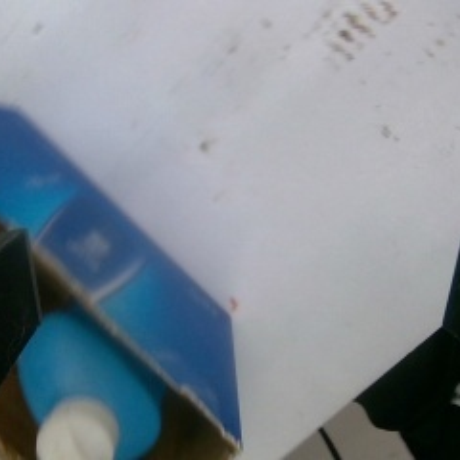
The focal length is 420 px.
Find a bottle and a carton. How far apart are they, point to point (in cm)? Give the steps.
Bottle: pixel (83, 424), depth ~ 17.5 cm
Carton: pixel (110, 259), depth ~ 24.3 cm
Difference across the image ~ 6.5 cm
Depth difference = 24.3 - 17.5 = 6.8 cm
Total distance = sqrt(difference across the image**2 + depth difference**2) = sqrt(6.5**2 + 6.8**2) = 9.4 cm
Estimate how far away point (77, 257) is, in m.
0.212
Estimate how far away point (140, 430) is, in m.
0.195
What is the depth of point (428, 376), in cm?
45.8
